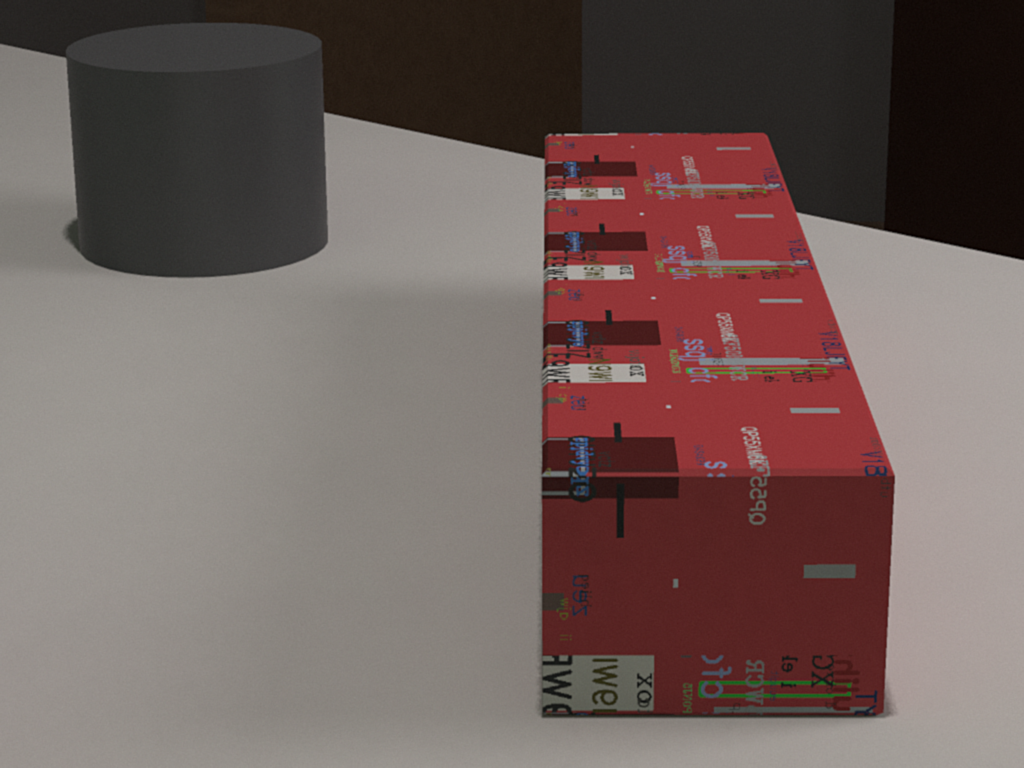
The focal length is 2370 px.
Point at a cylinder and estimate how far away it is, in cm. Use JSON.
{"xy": [198, 148], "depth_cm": 51.5}
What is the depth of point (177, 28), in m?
0.56
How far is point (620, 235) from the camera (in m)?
0.42
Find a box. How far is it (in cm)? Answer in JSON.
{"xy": [701, 444], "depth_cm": 32.1}
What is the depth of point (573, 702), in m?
0.32
